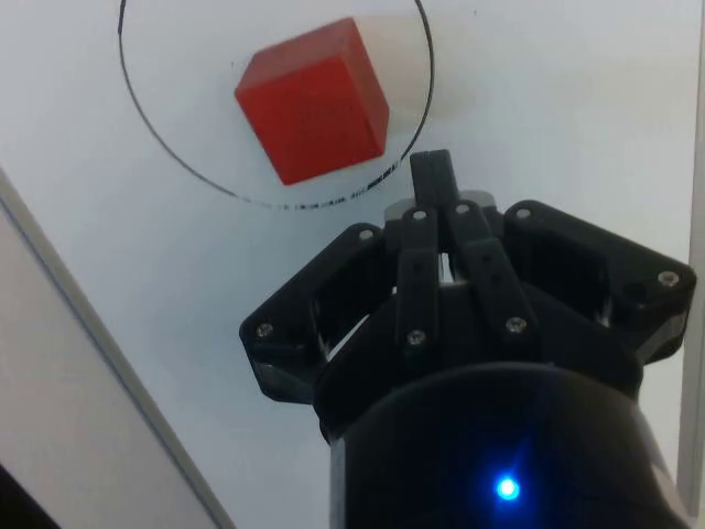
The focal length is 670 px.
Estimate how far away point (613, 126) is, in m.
0.323
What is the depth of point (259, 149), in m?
0.350
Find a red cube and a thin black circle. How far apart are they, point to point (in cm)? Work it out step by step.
Red cube: at (314, 99), depth: about 27.0 cm
Thin black circle: at (174, 154), depth: about 35.8 cm
Difference in the image plane: about 8.0 cm
Depth difference = 35.8 - 27.0 = 8.8 cm
Distance = sqrt(difference in the image plane^2 + depth difference^2) = sqrt(8.0^2 + 8.8^2) = 11.9 cm
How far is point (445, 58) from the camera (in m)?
0.310
